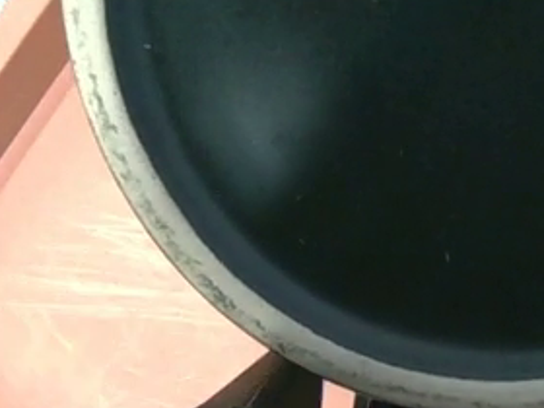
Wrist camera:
The camera's distance to pixel [61, 162] is greater than its distance to pixel [346, 53] by 13 cm.
The camera's distance to pixel [18, 263] is greater than its distance to pixel [306, 282] by 13 cm.
Between pixel [61, 162] and pixel [18, 263], the distance is 3 cm.
